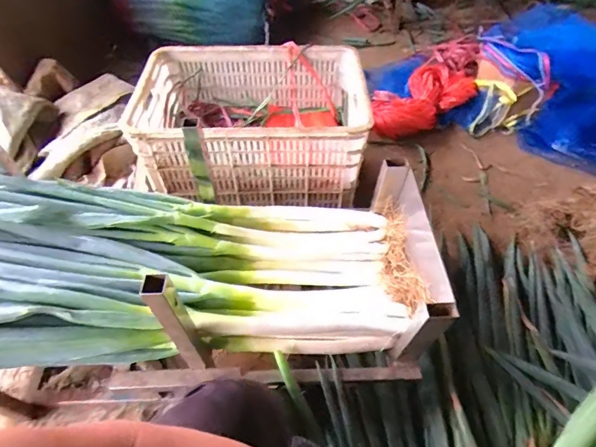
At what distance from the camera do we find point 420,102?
1.18 m

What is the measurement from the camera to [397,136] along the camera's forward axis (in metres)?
1.15

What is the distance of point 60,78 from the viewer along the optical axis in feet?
3.64

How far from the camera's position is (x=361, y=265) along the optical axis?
67.9 cm

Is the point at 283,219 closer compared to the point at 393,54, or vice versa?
the point at 283,219

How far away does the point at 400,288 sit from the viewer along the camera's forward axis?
2.013 ft

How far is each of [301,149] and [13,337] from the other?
22.67 inches

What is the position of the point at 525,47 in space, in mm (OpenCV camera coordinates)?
(613, -473, 1026)

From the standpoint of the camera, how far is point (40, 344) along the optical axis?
1.672 ft

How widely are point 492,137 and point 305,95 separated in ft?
1.95

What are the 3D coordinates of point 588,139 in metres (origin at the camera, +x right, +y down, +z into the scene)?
(0.798, -0.230, 1.045)

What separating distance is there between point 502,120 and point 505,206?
0.31m

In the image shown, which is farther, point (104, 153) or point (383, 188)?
point (104, 153)

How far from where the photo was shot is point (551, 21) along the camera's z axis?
45.81 inches

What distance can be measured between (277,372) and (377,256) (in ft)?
0.85

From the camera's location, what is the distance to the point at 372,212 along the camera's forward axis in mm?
710

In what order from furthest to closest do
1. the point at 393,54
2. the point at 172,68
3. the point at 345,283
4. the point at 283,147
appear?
the point at 393,54, the point at 172,68, the point at 283,147, the point at 345,283

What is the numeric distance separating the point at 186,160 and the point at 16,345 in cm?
45.7

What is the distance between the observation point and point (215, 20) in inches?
52.80

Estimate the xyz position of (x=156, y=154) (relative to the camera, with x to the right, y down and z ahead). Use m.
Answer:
(-0.306, -0.149, 0.822)

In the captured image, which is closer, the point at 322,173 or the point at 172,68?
the point at 322,173

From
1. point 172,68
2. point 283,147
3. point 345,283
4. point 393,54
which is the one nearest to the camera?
point 345,283

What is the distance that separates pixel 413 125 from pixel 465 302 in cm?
57.6
